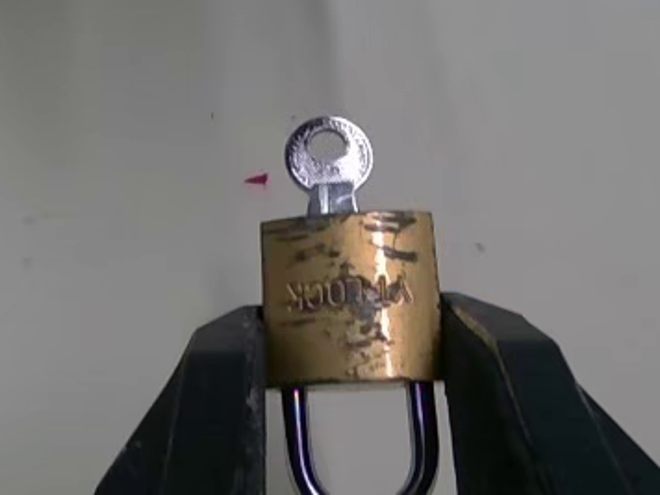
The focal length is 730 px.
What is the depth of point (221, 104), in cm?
19.1
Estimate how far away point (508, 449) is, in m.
0.069
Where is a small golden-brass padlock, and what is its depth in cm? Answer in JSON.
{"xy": [349, 280], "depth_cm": 9.2}
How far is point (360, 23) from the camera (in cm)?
22.3
